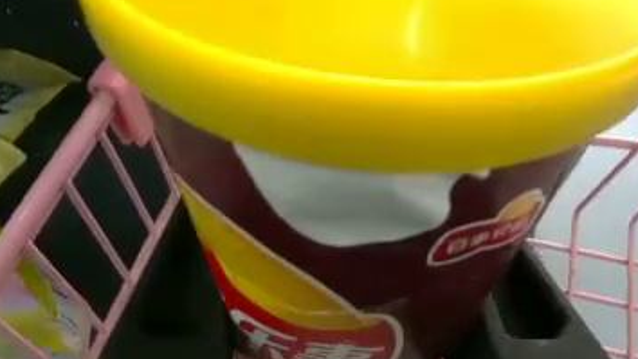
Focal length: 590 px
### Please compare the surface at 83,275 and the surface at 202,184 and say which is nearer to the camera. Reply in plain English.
It looks like the surface at 202,184 is nearer.

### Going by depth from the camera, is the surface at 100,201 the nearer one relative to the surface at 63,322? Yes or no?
No

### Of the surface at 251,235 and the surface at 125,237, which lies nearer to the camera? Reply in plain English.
The surface at 251,235 is in front.

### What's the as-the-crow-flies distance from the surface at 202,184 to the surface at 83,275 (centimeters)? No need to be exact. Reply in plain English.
It comes to 37 cm.

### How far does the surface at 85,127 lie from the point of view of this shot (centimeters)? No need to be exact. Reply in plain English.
Around 18 cm.

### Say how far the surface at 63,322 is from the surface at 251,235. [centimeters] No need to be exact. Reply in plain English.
roughly 28 cm

